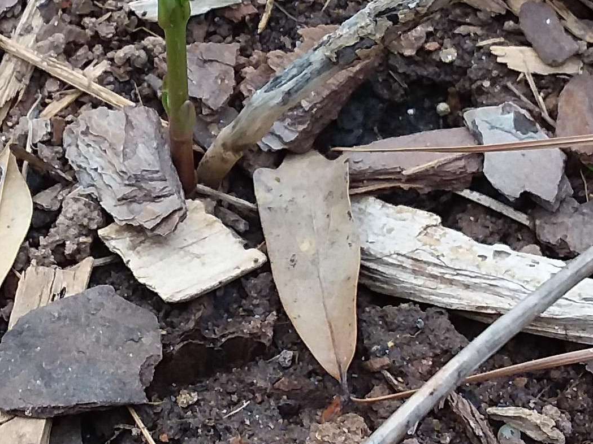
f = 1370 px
<question>how wide would u say the dried brown leaf @ [314, 252] is
(Unit: cm) Format: JSON</question>
<answer>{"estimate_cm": 2.0}</answer>
<question>Where along the depth axis is the dried brown leaf @ [314, 252], counting from the camera, in cm? Format: JSON</question>
<answer>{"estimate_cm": 30.9}</answer>
